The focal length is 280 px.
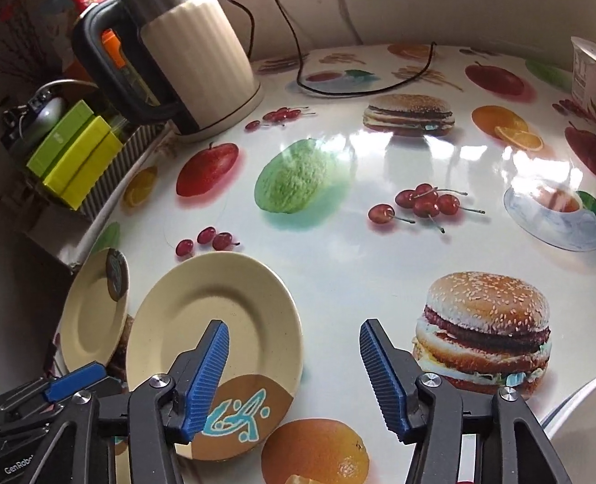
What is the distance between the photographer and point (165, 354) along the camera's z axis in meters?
0.18

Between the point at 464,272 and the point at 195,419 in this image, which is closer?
the point at 195,419

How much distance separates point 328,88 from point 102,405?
1.193 ft

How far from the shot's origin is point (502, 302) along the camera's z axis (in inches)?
5.35

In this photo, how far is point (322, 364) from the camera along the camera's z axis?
0.511 ft

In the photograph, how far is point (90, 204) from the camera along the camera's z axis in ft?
1.13

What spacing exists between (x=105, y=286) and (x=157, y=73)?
244mm

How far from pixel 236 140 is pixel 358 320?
0.807ft

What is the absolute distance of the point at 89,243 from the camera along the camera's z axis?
0.35 m

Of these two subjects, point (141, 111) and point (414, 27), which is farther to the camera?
point (414, 27)

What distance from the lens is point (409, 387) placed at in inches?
2.74

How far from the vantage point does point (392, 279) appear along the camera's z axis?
169mm

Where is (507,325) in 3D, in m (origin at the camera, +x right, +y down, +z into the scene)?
(0.127, 0.048, 0.128)

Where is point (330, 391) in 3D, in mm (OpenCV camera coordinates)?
(20, 87, 146)

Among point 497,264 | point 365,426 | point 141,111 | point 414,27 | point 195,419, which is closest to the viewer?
point 195,419

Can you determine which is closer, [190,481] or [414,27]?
[190,481]

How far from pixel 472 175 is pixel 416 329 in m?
0.13

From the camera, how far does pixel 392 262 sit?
17.5 centimetres

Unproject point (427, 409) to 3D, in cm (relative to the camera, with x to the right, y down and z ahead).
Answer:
(3.8, 4.8, 6.4)

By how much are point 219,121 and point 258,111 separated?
0.171ft

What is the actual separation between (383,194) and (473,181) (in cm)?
7.5

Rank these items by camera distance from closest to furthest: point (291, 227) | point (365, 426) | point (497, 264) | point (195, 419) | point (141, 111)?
point (195, 419) → point (365, 426) → point (497, 264) → point (291, 227) → point (141, 111)

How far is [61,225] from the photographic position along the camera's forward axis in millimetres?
420
